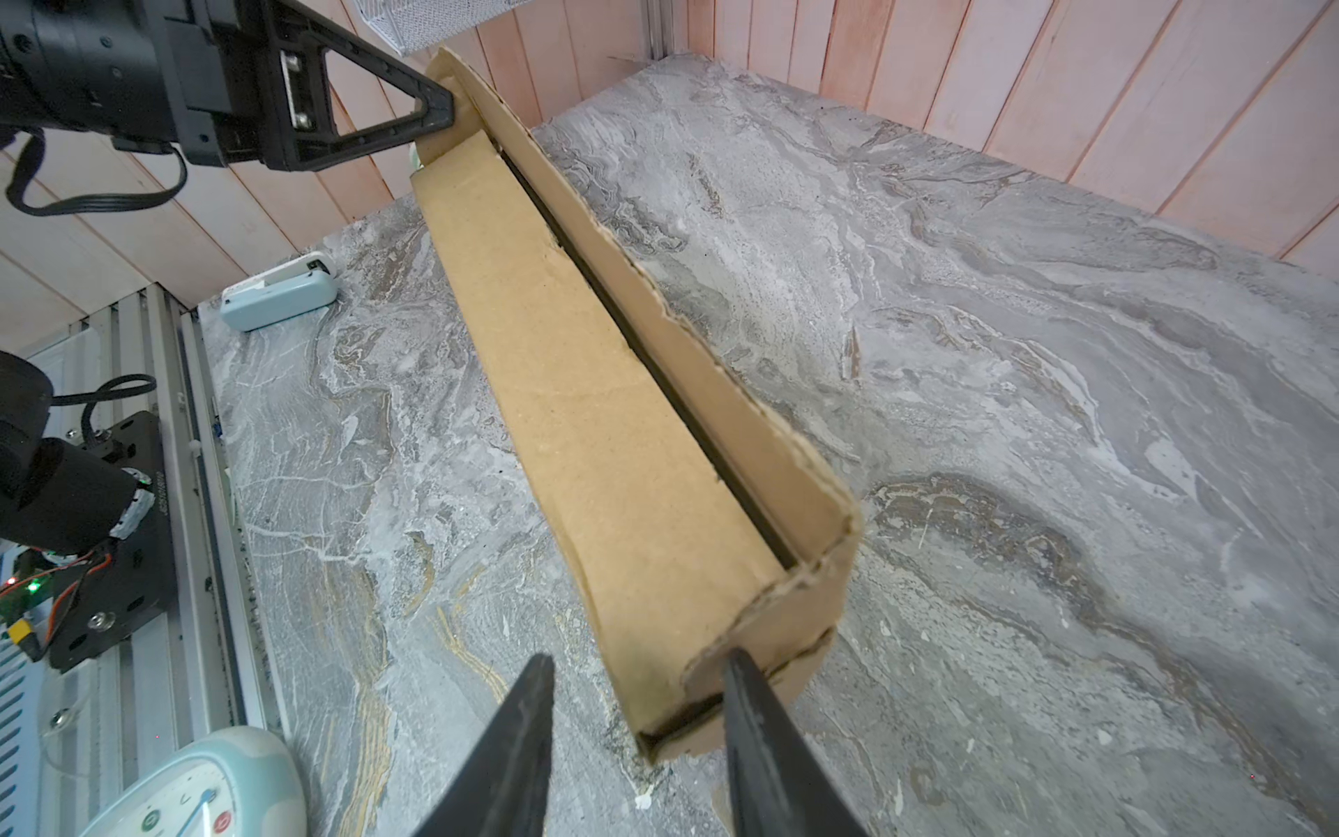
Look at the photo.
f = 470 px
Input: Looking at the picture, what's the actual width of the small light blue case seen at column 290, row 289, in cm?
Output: Probably around 5.1 centimetres.
